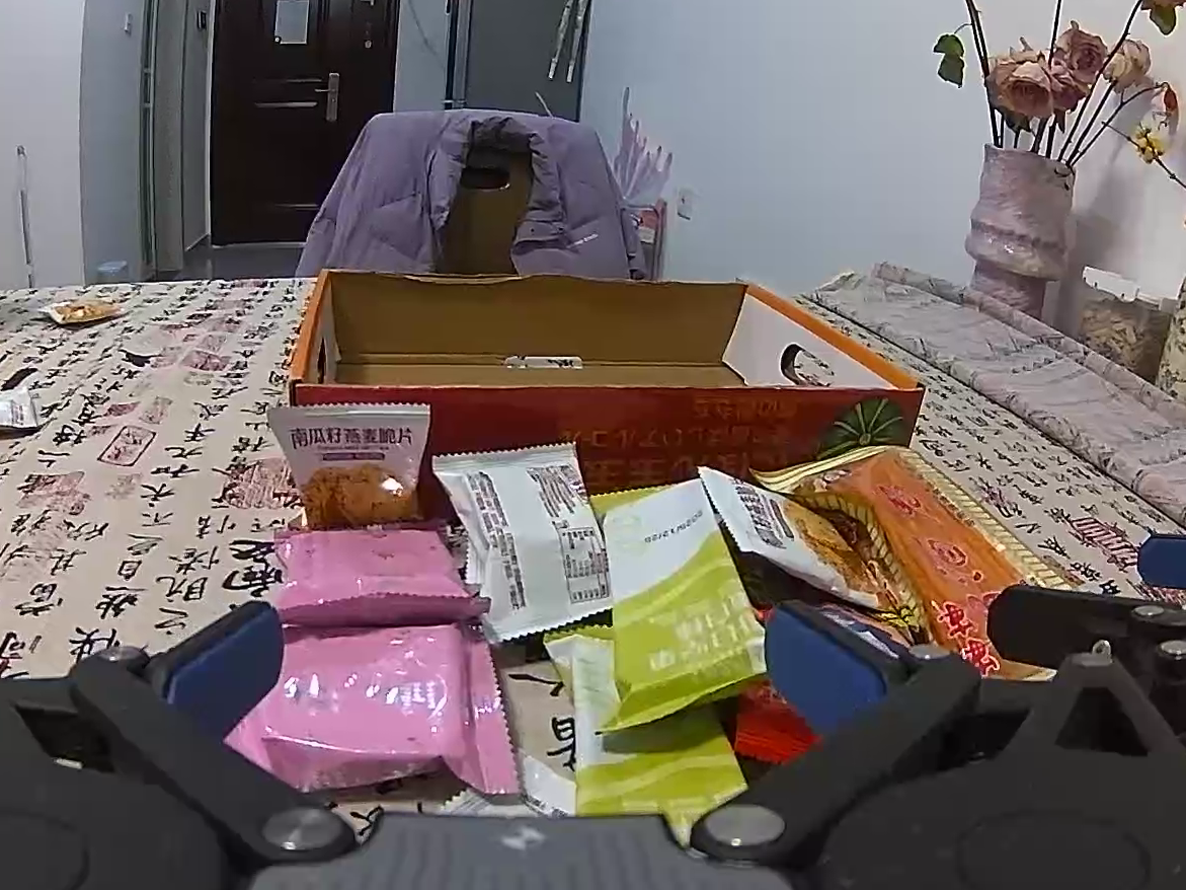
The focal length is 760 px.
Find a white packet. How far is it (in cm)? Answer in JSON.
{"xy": [540, 563], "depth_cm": 27.5}
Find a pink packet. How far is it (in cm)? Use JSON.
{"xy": [342, 577], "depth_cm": 25.4}
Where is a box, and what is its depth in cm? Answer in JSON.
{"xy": [703, 408], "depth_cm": 34.7}
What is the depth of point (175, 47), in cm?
340.7
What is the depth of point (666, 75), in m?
2.150
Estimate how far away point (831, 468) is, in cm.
30.9
